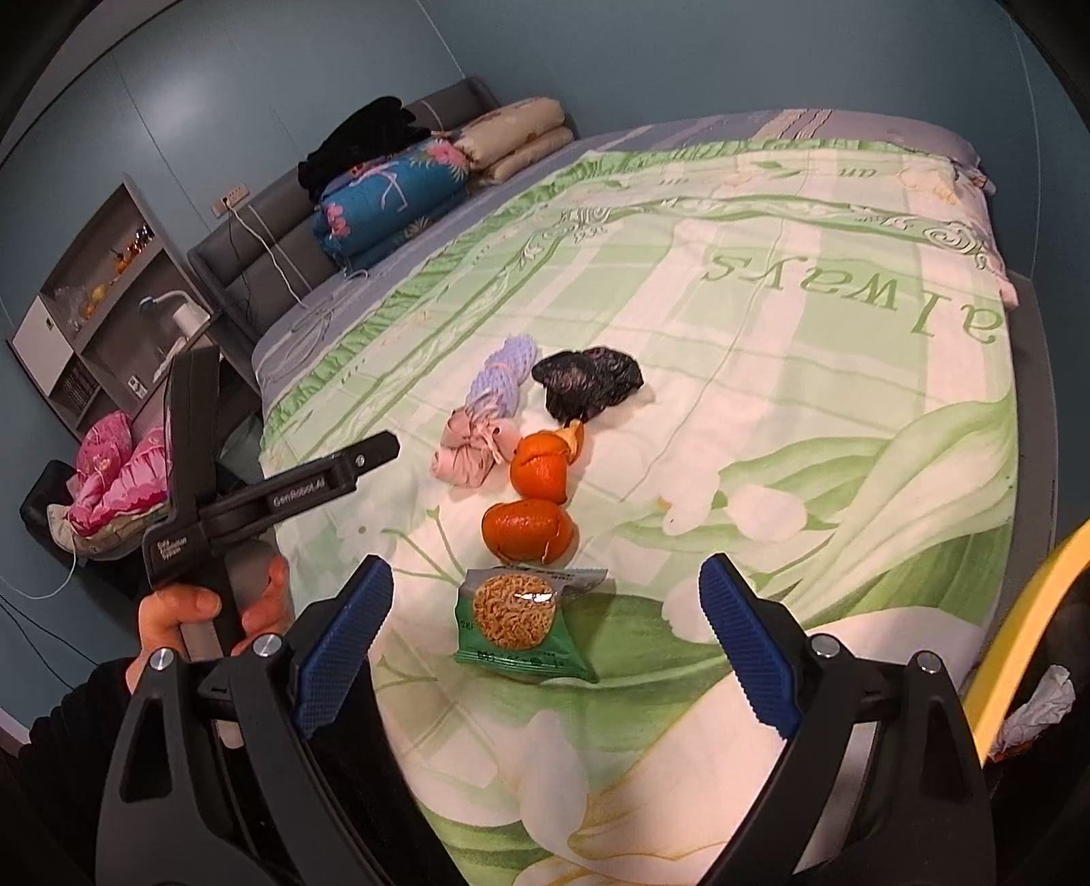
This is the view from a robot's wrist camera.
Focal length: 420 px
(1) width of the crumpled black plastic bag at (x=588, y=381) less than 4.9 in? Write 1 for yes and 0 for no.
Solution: 1
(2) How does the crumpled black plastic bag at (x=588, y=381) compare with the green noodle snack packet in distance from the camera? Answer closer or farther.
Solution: Farther
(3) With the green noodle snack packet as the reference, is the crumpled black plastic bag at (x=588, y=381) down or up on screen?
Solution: Up
